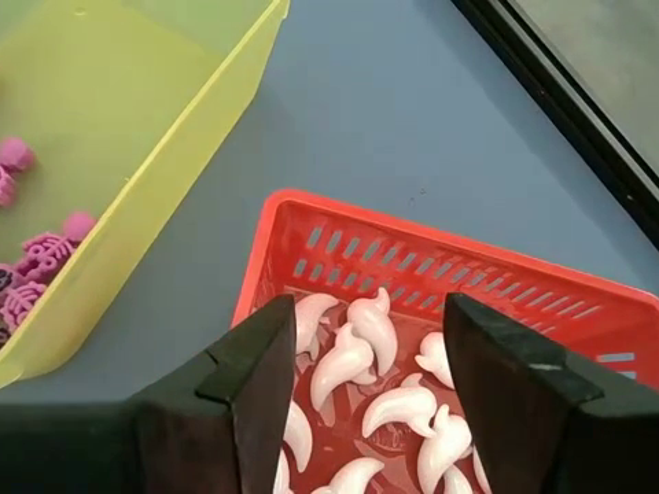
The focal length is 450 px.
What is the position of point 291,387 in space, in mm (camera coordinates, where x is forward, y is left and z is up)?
(96, 8, -30)

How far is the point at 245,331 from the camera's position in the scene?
0.275 feet

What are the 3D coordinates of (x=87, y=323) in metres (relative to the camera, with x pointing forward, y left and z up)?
(0.152, 0.083, -0.026)

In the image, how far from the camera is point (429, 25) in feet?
0.88

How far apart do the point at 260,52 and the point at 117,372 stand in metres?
0.13

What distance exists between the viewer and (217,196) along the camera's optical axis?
19.8cm

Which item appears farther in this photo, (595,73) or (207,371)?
(595,73)

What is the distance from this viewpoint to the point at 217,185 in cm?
20.0

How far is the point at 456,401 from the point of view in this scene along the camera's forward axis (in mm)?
183

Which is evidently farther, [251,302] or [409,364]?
[409,364]

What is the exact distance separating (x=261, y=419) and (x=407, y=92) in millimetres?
214

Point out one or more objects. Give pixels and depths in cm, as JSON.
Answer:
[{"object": "red bin", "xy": [467, 281], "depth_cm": 17.0}]

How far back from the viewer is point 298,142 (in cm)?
21.8

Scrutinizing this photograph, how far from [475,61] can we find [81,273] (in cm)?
24.3

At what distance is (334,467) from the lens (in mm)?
165

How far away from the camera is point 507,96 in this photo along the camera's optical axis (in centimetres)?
26.2

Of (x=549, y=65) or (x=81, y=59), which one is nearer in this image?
(x=81, y=59)

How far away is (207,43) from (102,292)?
0.444 feet
